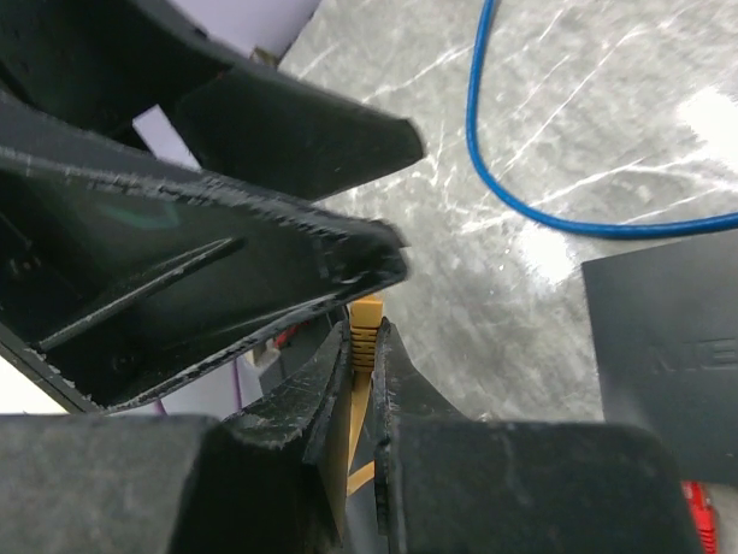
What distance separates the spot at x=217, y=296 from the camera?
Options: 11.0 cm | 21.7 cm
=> 11.0 cm
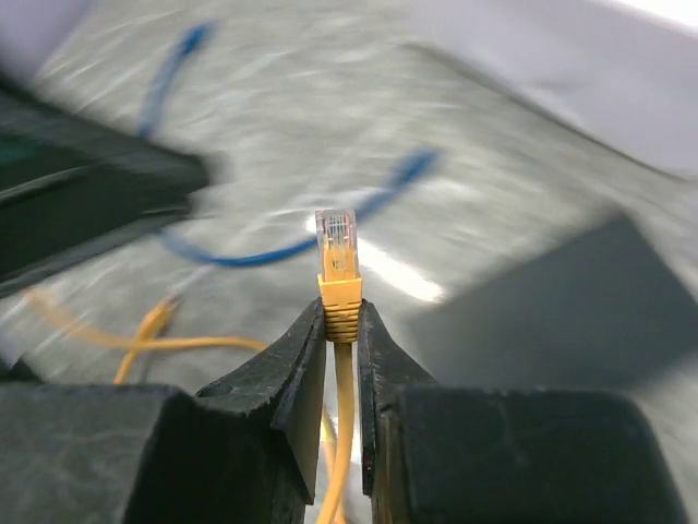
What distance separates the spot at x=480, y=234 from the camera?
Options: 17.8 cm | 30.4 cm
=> 30.4 cm
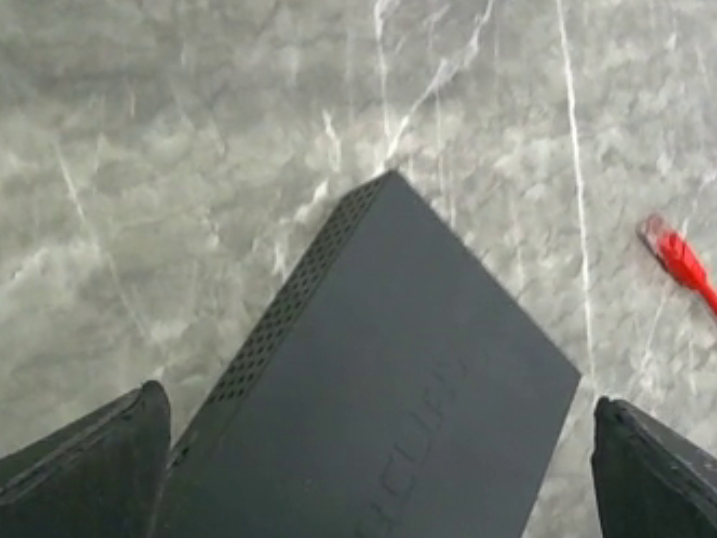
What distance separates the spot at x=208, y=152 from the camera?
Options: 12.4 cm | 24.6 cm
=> 24.6 cm
